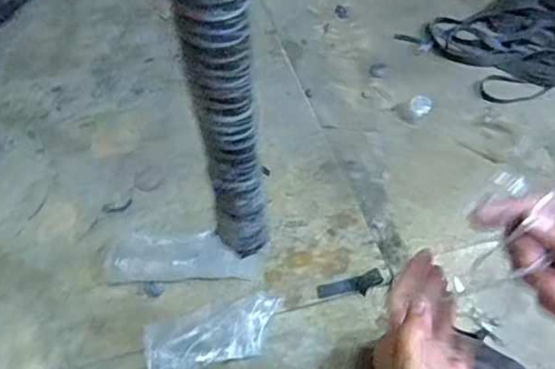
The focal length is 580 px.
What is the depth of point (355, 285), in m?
0.90
